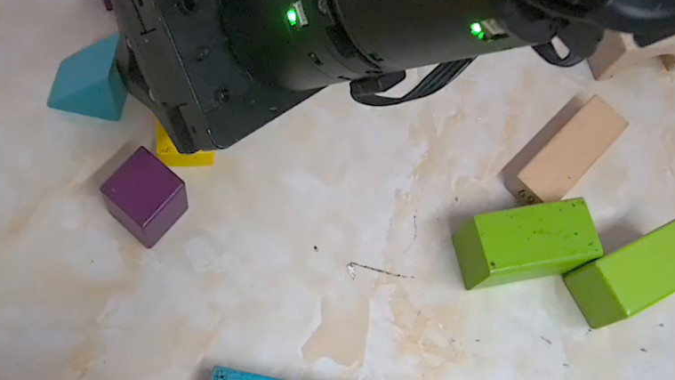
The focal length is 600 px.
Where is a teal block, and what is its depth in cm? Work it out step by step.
Location: (85, 90)
Opposite edges: (83, 114), (98, 42)
Span in pixels = √((98 - 83)² + (114 - 42)²) = 74 px
Physical span ≈ 3.7 cm
Depth = focal length × physical span / span in pixels = 600 × 3.7 / 74 = 30.0 cm
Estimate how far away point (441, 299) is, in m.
0.308
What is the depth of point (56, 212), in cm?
30.6
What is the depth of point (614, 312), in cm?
29.1
